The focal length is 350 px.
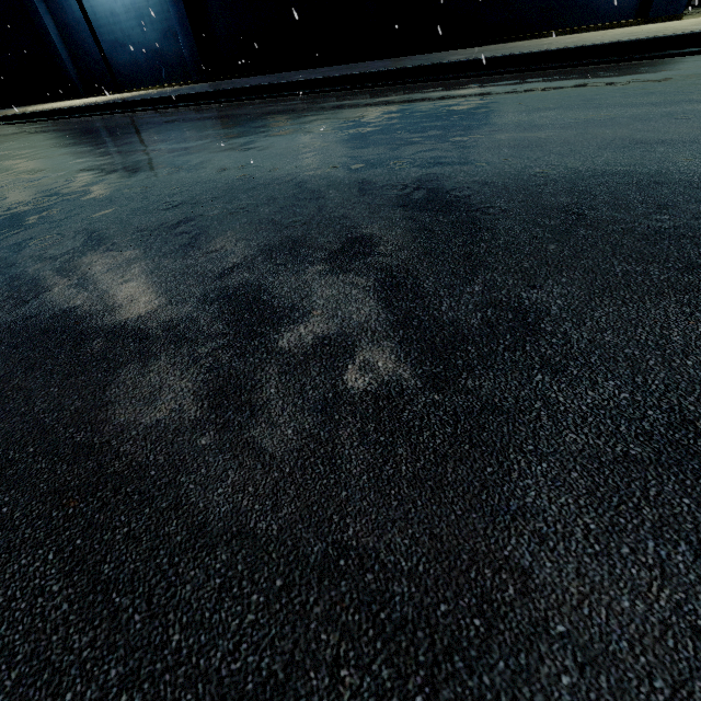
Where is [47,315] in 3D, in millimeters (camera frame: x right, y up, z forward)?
(-1499, 171, 1735)

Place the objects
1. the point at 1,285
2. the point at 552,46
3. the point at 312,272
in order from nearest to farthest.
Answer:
1. the point at 312,272
2. the point at 1,285
3. the point at 552,46

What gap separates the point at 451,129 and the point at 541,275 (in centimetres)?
314

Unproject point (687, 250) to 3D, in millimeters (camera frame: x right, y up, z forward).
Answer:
(1452, 432, 1511)

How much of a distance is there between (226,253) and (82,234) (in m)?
1.41

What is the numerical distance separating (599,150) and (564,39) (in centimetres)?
948

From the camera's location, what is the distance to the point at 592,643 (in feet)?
2.02

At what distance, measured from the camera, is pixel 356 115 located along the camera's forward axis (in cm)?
534

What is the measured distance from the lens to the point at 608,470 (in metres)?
0.84

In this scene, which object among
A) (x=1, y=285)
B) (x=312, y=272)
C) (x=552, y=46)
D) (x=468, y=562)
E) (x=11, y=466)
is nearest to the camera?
(x=468, y=562)

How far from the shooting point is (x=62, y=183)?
409 centimetres

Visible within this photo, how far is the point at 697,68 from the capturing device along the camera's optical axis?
16.2 feet

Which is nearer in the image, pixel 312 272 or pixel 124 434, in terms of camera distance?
pixel 124 434

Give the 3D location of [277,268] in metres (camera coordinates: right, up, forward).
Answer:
(-0.38, 0.43, 1.83)

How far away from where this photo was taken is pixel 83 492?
3.15ft

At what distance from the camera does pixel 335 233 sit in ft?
6.82

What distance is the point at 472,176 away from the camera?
256cm

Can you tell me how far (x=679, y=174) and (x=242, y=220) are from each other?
278cm

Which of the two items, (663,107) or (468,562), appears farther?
(663,107)

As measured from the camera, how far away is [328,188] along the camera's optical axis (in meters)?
2.75

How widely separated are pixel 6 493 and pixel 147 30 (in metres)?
26.5

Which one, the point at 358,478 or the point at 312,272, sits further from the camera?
the point at 312,272

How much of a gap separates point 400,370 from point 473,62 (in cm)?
906
